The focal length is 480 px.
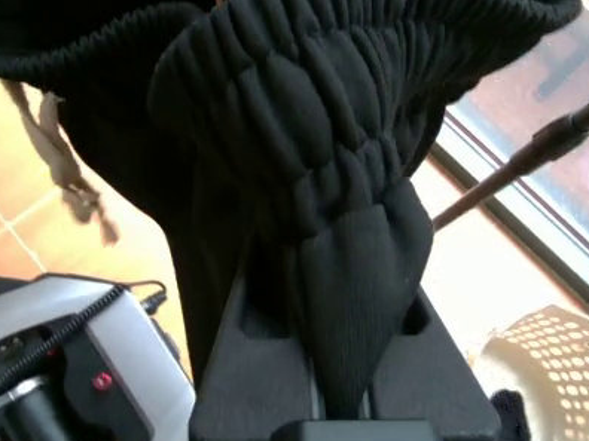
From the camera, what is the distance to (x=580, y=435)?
1081 mm

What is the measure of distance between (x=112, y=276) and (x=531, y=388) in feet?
3.443

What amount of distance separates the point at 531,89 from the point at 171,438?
108.4cm

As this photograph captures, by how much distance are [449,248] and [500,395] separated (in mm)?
373

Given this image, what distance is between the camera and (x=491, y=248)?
4.315 ft

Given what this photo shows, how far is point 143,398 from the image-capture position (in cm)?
86.4

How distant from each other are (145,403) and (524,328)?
83.3 cm

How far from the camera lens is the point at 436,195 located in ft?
4.412

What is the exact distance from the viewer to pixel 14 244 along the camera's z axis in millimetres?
1173

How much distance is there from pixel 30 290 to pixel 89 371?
0.198 metres

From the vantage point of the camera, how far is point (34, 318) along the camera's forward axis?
34.64 inches

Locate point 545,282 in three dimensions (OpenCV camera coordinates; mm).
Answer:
(671, 166, 1316)

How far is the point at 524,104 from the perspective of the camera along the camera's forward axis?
1192 millimetres

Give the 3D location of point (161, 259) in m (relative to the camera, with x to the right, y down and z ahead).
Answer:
(-0.335, 0.096, 1.202)

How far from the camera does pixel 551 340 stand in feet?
3.621

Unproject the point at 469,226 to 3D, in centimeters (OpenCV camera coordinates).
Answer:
(47.3, 1.5, 132.4)

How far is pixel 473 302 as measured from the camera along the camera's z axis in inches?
49.72

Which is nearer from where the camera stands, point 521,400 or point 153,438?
point 153,438

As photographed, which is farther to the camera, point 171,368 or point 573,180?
point 573,180

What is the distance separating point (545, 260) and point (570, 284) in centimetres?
9.0
